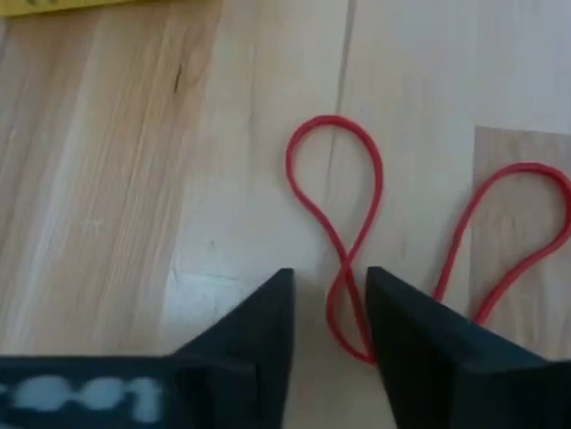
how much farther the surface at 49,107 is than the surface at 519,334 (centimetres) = 2.9
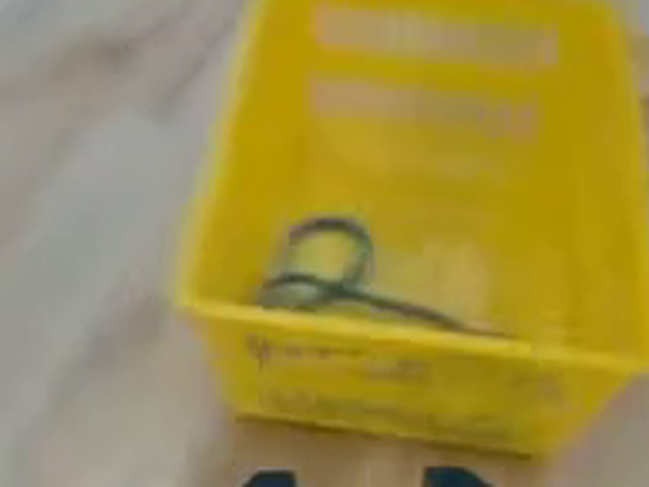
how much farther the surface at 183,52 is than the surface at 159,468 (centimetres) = 13.4
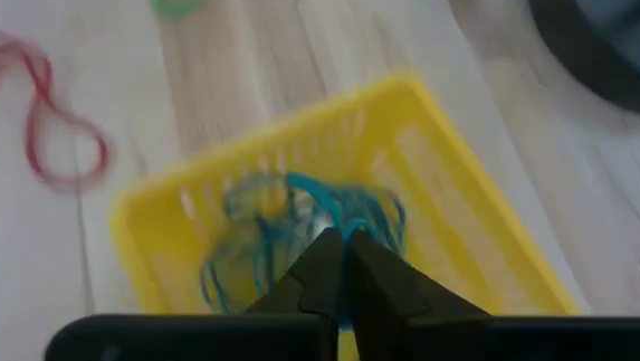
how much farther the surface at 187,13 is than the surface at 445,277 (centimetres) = 3.0
